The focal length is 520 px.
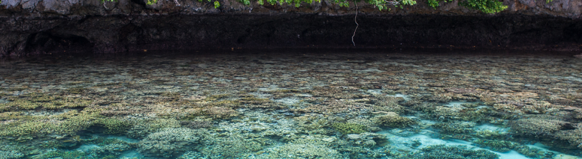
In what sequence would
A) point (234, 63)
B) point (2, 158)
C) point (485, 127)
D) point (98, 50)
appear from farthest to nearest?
point (98, 50)
point (234, 63)
point (485, 127)
point (2, 158)

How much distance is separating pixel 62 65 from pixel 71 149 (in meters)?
5.75

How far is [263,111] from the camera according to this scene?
472cm

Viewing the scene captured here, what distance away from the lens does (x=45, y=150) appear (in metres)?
3.39

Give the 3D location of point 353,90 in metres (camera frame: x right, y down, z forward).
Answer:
(0.71, 0.13, 6.00)

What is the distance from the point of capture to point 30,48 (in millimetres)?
10800

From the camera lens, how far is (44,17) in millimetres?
9650

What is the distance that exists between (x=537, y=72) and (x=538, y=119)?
12.3ft

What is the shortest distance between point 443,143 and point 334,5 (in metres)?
7.18

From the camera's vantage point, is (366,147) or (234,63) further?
(234,63)

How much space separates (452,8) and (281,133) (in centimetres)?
786

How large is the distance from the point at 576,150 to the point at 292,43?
9.45m

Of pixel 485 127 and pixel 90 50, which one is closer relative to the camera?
pixel 485 127

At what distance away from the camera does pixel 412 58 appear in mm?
10044

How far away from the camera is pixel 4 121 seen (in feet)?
13.7

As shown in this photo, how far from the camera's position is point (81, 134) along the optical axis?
149 inches

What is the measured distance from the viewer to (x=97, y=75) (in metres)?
7.24

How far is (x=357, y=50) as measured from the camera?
11.8m

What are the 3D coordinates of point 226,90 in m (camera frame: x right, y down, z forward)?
(-0.75, 0.13, 5.91)

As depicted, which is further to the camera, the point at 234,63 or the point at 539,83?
the point at 234,63

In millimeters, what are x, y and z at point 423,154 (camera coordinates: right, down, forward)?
(865, 491, 3438)

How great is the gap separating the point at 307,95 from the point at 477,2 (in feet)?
18.8

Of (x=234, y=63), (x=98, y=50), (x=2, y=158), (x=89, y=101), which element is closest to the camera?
(x=2, y=158)
